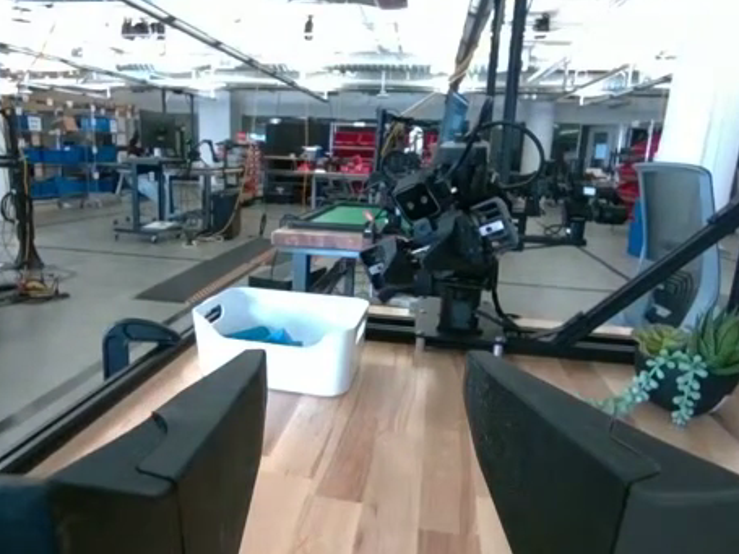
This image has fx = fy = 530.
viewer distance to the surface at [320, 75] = 5.06m.
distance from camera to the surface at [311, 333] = 0.71m.
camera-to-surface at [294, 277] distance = 1.97m.
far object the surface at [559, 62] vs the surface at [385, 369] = The surface at [559, 62].
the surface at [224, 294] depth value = 0.70m.
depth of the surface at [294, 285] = 1.98m.
